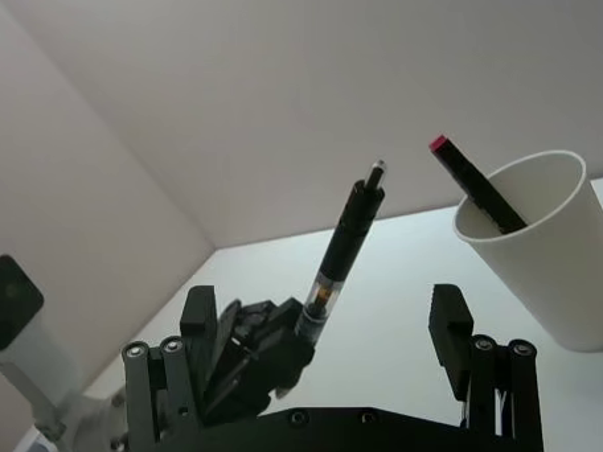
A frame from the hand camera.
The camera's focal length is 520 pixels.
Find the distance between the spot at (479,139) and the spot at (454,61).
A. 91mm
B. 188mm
A
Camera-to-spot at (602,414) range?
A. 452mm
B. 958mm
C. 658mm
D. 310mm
D
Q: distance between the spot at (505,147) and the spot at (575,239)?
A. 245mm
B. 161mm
A
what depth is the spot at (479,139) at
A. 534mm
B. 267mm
A
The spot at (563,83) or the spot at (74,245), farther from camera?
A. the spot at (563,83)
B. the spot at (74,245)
B
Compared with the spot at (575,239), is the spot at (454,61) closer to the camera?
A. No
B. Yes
A
